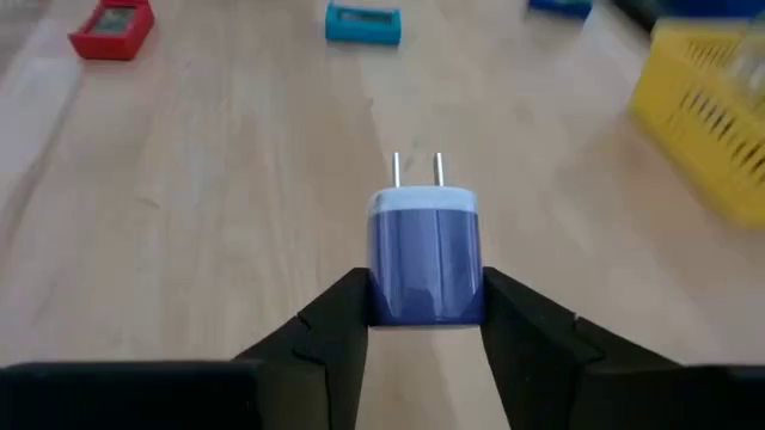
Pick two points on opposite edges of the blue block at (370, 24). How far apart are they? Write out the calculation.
True size ≈ 6.1 cm
Opposite edges: (325, 21), (400, 27)
Apparent size = √((400 − 325)² + (27 − 21)²) = 75 px
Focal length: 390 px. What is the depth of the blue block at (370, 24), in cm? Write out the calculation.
Distance = focal length × true size ÷ apparent size = 390 × 6.1 ÷ 75 = 31.7 cm
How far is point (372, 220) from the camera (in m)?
0.103
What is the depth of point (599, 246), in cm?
21.9
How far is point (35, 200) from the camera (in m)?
0.197
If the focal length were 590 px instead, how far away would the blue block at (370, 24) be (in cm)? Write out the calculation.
Distance = focal length × true size ÷ apparent size = 590 × 6.1 ÷ 75 = 48.0 cm
